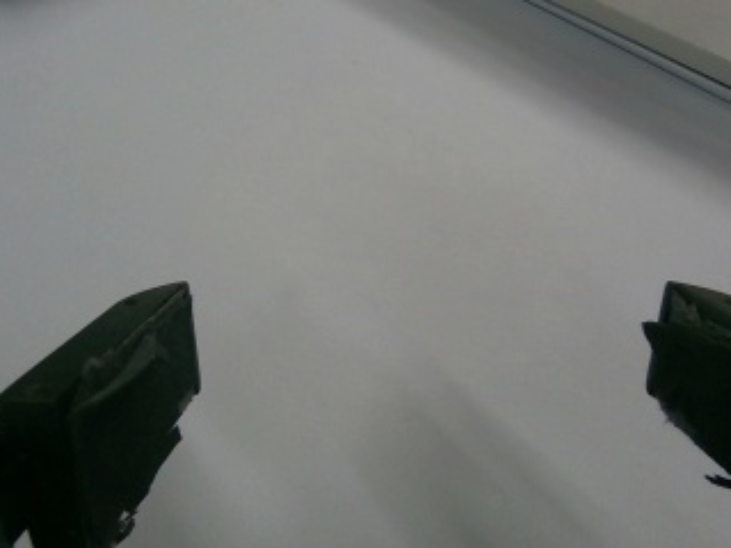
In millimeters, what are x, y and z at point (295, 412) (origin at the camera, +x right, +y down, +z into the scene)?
(-20, 40, 145)

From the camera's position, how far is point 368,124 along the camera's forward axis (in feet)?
0.698

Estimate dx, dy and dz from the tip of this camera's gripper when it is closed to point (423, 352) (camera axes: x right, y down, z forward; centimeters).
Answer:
(0.6, 1.8, 4.2)

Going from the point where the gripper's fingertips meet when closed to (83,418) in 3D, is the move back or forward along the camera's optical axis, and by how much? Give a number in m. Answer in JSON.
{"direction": "back", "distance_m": 0.051}

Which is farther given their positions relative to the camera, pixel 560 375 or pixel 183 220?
pixel 183 220

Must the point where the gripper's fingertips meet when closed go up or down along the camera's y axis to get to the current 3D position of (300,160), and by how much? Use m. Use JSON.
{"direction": "up", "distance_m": 0.052}

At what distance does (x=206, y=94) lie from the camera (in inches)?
8.95

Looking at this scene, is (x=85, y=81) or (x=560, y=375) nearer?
(x=560, y=375)

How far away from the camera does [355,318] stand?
16.2 centimetres

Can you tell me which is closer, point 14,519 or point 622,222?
point 14,519

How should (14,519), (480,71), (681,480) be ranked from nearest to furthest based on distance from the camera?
(14,519) → (681,480) → (480,71)

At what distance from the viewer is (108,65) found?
0.791 ft

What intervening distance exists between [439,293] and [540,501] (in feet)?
0.223

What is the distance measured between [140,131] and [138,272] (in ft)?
0.247

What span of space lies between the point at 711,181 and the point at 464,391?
0.133m

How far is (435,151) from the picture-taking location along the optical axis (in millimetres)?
202

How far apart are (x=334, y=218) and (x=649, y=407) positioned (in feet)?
0.392

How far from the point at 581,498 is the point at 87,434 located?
120 millimetres

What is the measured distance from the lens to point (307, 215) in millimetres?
186

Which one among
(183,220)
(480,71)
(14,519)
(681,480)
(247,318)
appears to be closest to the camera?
(14,519)

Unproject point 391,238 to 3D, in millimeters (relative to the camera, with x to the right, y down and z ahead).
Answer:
(10, -13, 179)

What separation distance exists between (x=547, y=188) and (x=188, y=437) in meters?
0.152

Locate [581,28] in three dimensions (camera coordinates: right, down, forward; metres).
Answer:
(0.109, -0.124, 0.245)

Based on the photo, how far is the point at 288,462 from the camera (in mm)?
137

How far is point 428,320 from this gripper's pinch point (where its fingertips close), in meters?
0.049

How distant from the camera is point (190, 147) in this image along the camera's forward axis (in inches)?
8.19

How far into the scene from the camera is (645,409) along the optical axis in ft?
0.462
